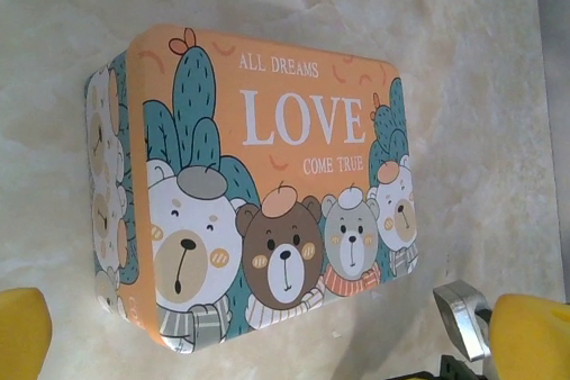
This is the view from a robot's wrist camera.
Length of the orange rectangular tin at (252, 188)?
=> 0.180 m
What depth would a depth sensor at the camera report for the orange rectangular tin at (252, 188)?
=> 0.194 m
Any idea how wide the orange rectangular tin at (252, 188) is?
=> 0.127 m
